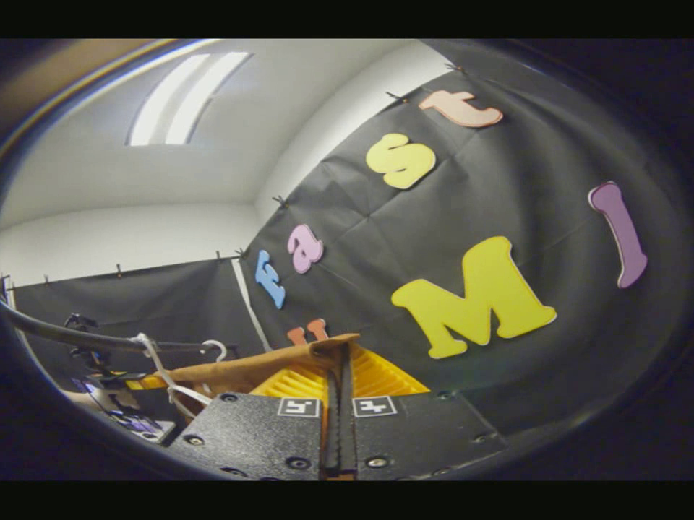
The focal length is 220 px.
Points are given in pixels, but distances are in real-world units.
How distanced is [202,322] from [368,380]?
1.226 meters

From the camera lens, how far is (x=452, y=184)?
18.25 inches

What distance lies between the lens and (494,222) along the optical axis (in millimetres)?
401

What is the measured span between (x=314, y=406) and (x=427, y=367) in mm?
632

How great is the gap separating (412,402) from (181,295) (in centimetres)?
138.3

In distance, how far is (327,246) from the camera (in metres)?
0.774

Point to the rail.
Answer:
[75, 336]

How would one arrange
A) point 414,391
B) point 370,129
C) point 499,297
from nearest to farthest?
point 414,391 → point 499,297 → point 370,129

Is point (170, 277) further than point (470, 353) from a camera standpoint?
Yes

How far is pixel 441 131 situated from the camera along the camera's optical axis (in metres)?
0.446

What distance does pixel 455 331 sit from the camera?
49.6 centimetres

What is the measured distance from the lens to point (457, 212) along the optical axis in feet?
1.531

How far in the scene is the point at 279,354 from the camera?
0.109 meters

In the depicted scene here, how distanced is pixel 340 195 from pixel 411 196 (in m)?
0.271

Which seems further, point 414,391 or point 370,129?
point 370,129

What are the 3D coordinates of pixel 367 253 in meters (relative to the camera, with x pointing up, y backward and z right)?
(0.022, -0.667, 0.063)

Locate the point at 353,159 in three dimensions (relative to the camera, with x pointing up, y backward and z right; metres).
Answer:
(0.398, -0.679, 0.026)

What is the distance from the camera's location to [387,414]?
0.184 ft
